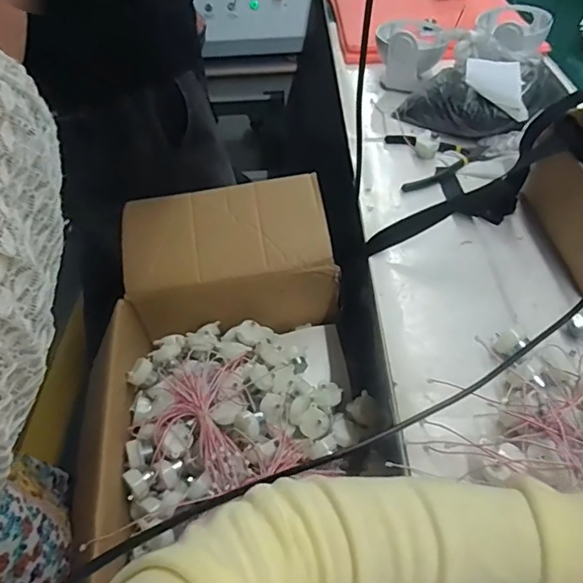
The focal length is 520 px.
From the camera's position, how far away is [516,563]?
10.37 inches

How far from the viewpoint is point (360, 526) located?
10.93 inches

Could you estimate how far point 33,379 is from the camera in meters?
0.292

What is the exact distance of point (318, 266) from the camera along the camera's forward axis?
65.9 cm

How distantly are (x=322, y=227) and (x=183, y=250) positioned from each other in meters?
0.176

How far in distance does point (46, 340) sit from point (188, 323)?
1.226 feet

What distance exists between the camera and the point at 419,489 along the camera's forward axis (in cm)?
28.7

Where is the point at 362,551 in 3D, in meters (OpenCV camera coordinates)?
(0.038, 0.139, 0.271)

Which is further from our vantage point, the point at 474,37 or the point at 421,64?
the point at 421,64

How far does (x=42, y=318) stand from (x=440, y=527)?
0.809 ft

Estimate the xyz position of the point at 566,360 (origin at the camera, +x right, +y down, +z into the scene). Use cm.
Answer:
(23.4, 5.9, 43.0)

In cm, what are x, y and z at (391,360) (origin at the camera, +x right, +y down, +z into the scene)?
(9.4, 6.5, 48.3)

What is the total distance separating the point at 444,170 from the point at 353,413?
34.7 centimetres

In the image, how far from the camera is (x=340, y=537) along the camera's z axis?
0.901 ft

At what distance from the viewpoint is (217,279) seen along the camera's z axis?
652mm

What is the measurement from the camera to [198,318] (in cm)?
68.1

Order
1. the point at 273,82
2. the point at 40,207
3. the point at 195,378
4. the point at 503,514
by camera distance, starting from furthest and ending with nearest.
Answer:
the point at 273,82 > the point at 195,378 > the point at 40,207 > the point at 503,514

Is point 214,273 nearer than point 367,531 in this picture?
No

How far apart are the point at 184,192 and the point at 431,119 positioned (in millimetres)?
363

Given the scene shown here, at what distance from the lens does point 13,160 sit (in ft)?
0.922

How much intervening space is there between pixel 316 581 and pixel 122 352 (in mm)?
419

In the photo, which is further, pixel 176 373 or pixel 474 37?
pixel 474 37

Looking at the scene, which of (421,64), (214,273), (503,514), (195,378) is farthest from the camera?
(421,64)
